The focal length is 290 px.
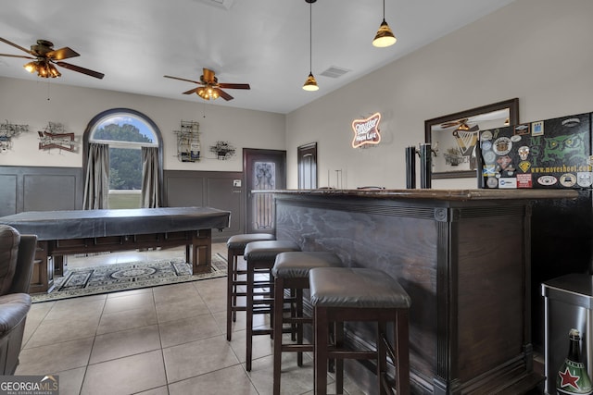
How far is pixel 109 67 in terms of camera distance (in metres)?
4.68

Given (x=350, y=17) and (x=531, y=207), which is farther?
(x=350, y=17)

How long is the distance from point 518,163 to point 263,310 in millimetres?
2061

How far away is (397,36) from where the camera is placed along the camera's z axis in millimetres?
3688

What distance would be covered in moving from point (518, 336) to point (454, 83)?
10.00ft

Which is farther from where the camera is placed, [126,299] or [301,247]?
[126,299]

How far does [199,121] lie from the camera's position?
21.4ft

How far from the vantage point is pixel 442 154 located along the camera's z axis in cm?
376

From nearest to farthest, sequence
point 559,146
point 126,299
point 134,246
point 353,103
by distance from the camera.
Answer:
point 559,146 < point 126,299 < point 134,246 < point 353,103

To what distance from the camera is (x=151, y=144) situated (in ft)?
20.1

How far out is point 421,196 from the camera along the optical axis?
1176mm

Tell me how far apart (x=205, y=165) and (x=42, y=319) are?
4.40 metres

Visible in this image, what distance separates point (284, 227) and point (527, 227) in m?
1.91

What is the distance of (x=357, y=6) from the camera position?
10.2 ft

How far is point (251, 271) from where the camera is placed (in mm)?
2039

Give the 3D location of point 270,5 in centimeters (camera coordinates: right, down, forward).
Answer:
(-29, -210, 312)

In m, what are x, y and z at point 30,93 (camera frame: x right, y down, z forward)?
(-4.85, -1.89, 5.20)

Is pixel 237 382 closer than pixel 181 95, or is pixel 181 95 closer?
pixel 237 382

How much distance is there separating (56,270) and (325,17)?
4.93 m

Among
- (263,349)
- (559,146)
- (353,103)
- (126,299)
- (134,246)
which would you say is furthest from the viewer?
(353,103)

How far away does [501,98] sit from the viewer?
3.10 meters

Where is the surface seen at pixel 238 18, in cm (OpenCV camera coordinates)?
(-68, -211, 337)

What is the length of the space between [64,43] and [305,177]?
475cm
